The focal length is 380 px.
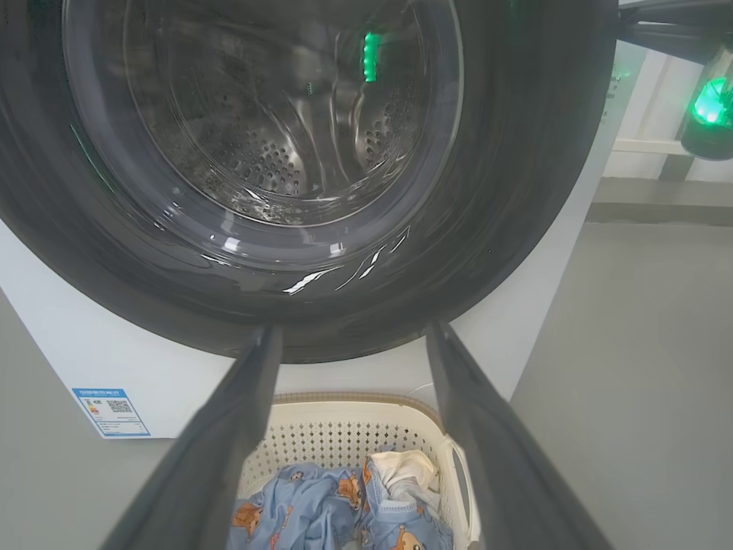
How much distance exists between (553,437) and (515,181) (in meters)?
0.442

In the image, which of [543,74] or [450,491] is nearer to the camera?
[543,74]

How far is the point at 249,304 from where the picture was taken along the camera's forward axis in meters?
0.359

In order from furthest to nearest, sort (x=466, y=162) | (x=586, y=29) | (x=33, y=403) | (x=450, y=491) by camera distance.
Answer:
(x=33, y=403)
(x=450, y=491)
(x=466, y=162)
(x=586, y=29)

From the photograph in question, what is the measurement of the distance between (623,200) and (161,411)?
128.1cm

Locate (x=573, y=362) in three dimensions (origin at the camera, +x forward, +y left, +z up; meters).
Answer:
(0.672, -0.367, -0.156)

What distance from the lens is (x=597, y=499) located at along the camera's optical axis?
1.584ft

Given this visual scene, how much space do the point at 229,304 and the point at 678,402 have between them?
2.319ft

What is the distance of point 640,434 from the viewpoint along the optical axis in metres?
0.559

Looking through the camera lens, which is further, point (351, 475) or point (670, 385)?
point (670, 385)

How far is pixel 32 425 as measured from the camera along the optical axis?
1.743ft

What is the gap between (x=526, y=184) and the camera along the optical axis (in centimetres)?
28.3

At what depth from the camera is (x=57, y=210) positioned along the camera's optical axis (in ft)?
0.949

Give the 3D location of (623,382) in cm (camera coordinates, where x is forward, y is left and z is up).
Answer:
(63.8, -43.4, -18.2)

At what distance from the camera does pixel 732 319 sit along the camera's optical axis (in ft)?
2.510

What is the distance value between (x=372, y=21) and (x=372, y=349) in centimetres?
28.2

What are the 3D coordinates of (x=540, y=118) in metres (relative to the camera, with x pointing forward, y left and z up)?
(0.256, -0.119, 0.108)

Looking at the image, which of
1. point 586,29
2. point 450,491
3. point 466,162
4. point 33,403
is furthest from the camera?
point 33,403

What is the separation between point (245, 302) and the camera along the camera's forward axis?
35.8 centimetres

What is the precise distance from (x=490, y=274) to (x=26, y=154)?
375mm

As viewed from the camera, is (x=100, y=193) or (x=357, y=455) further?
(x=357, y=455)

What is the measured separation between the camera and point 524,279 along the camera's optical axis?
0.389 meters

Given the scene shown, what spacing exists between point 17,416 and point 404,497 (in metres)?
0.578
